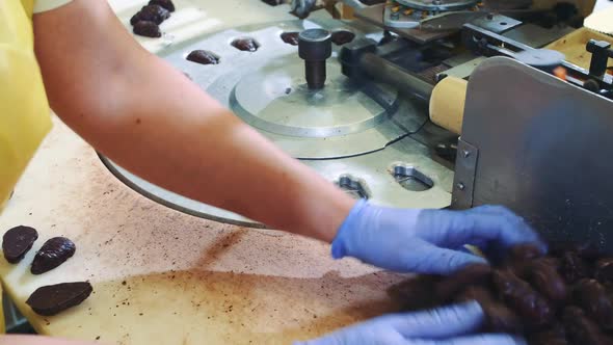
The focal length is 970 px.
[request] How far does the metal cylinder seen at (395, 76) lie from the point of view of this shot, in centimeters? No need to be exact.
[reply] Roughly 115 cm from the viewpoint.
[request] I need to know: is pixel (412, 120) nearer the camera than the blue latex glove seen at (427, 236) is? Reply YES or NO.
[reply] NO.
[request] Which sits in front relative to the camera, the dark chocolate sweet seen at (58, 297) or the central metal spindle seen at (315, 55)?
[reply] It's the dark chocolate sweet.
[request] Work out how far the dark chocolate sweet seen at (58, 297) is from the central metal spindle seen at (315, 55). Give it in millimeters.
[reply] Somewhere around 413 mm.
